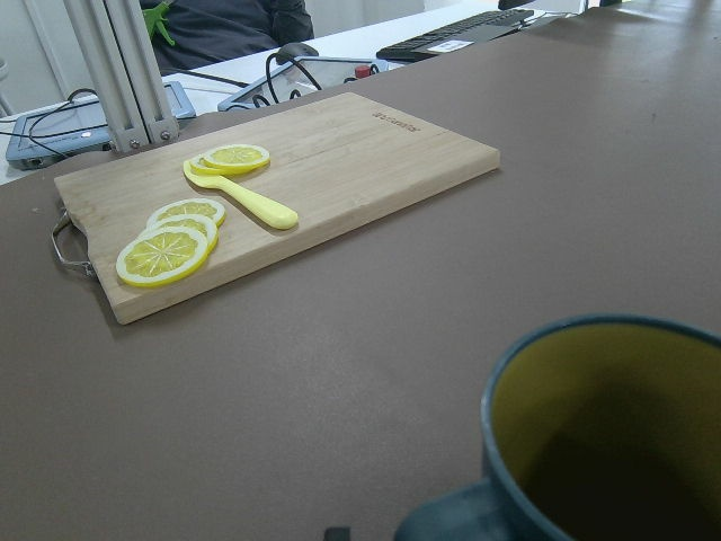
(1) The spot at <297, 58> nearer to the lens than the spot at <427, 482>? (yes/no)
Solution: No.
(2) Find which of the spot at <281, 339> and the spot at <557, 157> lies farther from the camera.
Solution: The spot at <557, 157>.
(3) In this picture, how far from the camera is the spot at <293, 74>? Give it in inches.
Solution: 39.9 inches.
